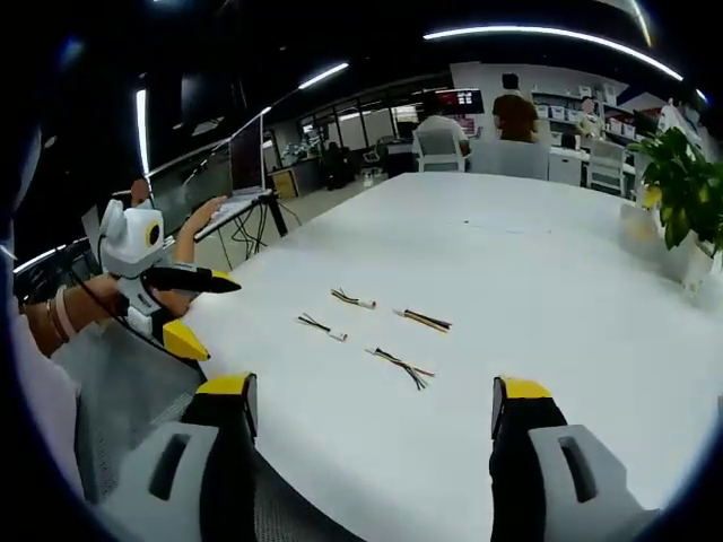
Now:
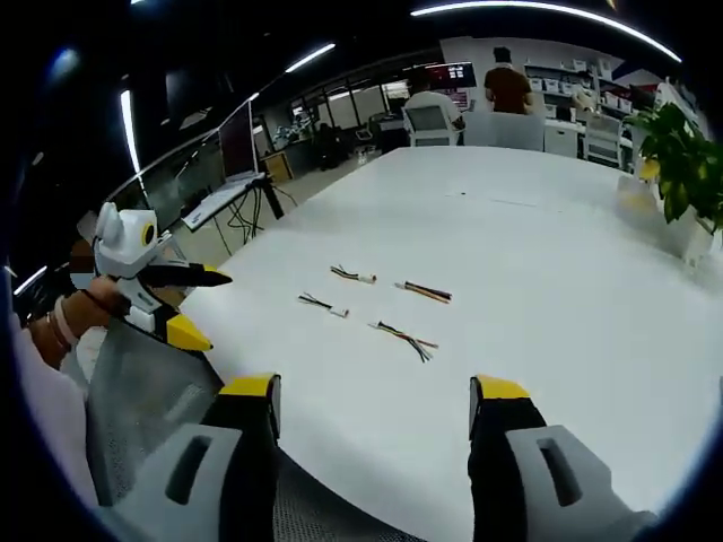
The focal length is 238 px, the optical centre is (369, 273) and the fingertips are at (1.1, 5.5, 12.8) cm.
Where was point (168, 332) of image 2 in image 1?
[165, 337]
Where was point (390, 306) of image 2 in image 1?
[388, 333]
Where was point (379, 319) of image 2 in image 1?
[376, 345]
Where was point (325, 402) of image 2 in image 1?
[318, 423]
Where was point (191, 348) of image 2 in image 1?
[186, 356]
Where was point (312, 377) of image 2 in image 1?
[305, 398]
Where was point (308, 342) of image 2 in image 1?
[304, 363]
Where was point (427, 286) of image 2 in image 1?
[427, 315]
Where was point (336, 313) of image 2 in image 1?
[334, 336]
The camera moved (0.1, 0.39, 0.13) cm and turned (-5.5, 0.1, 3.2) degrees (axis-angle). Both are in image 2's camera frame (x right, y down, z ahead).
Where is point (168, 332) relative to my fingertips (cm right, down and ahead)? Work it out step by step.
Same point in image 1: (165, 337)
Lens distortion: too large to triangulate
Depth by eye ≈ 15.7 cm
Right of the camera ≈ -18.7 cm
Down from the camera ≈ 5.5 cm
From the fingertips = (right, down, depth) − fingertips = (-18.7, 5.5, 15.7) − (1.1, 5.5, 12.8) = (-19.8, 0.0, 2.9) cm
Between the fingers? no
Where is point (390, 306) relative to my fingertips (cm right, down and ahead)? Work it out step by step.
Same point in image 1: (388, 333)
Lens distortion: small
Corrected for the turn = (388, 333) rotated by (5.5, -0.1, -3.2) degrees = (390, 308)
Disparity in y = 308 − 306 = 2 px, too small to triangulate
Depth by eye ≈ 30.8 cm
Right of the camera = (x − centre x) × depth ÷ focal length = (390 − 369) × 30.8 ÷ 238 = 2.7 cm
Down from the camera = (y − centre y) × depth ÷ focal length = (306 − 273) × 30.8 ÷ 238 = 4.3 cm
From the fingertips = (right, down, depth) − fingertips = (2.7, 4.3, 30.8) − (1.1, 5.5, 12.8) = (1.6, -1.2, 18.0) cm
Between the fingers? no
